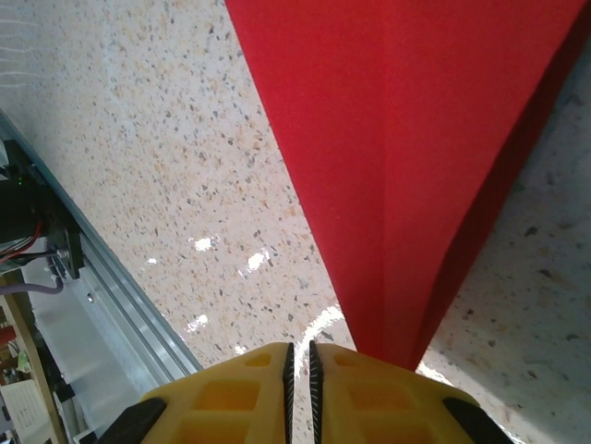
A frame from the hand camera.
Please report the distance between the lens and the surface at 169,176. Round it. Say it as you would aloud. eighteen centimetres
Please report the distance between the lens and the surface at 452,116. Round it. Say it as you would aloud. six centimetres
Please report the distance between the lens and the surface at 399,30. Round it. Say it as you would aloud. six centimetres
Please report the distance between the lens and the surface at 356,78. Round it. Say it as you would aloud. seven centimetres
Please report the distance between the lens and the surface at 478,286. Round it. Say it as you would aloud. eight centimetres
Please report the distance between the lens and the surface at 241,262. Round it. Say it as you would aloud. fifteen centimetres
